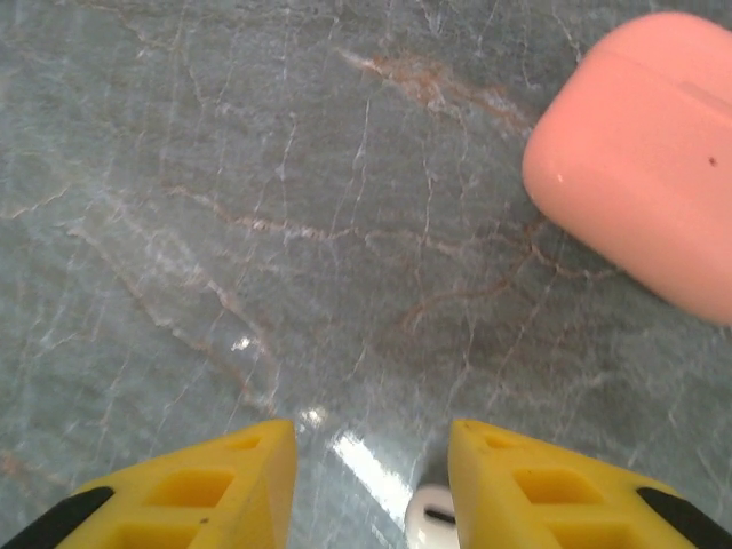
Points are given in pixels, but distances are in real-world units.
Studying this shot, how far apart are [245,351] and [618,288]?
0.104 metres

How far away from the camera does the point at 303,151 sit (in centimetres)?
12.7

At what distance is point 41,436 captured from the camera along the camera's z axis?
0.169m

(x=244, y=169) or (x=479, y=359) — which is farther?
(x=244, y=169)

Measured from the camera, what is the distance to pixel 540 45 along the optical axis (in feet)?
0.346

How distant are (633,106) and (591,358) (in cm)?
5.6

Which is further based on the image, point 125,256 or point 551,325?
point 125,256

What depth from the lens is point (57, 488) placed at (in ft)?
0.551

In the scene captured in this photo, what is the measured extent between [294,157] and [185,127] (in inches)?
1.59

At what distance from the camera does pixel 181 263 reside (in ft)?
0.470

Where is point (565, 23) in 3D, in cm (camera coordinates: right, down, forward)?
(4.6, -5.8, 10.4)

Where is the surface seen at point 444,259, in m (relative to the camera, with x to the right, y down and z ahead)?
(0.019, -0.003, 0.116)

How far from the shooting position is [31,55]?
161mm

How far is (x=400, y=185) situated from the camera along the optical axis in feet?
0.388

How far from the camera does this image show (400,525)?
0.123m

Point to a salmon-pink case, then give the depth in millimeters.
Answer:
[641, 160], 83 millimeters

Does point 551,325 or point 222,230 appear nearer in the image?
point 551,325

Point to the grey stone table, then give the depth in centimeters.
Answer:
[286,172], 12.9 centimeters

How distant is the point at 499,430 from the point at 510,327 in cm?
3.4
